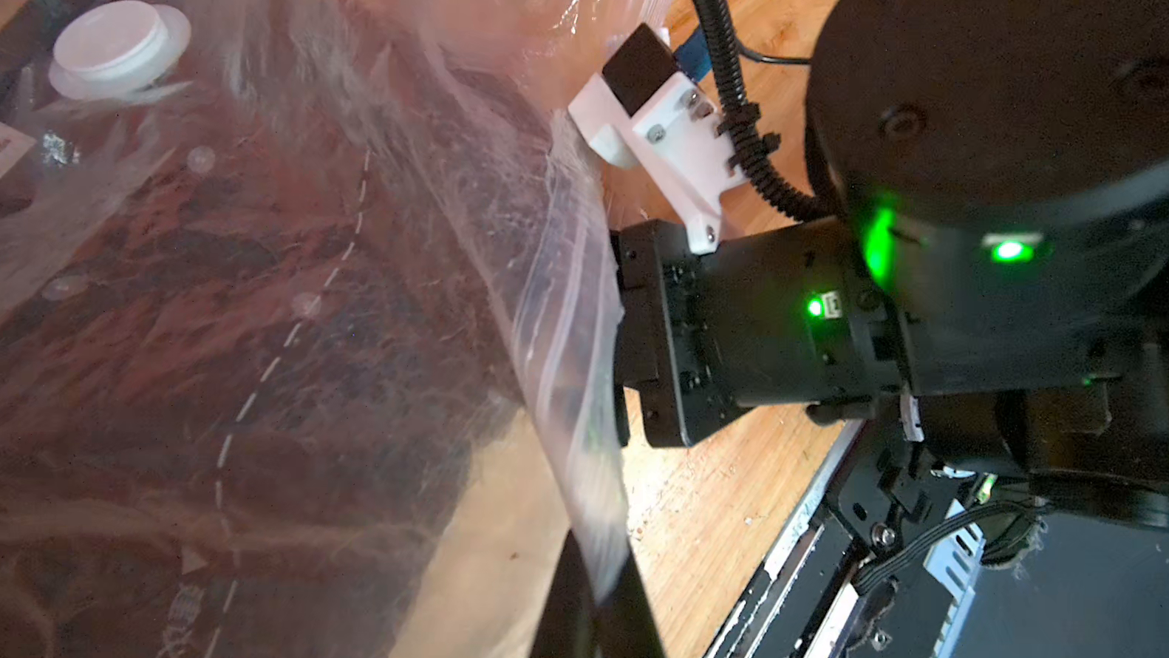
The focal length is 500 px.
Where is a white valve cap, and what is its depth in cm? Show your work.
Position in the image: (112, 41)
Endpoints: (103, 4), (133, 92)
Span in pixels = √((133 − 103)² + (92 − 4)²) = 93 px
Actual span ≈ 3.9 cm
Depth = focal length × actual span / span in pixels = 500 × 3.9 / 93 = 21.0 cm
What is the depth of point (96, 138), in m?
0.207
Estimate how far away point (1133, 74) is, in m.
0.070
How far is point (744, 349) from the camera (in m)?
0.149
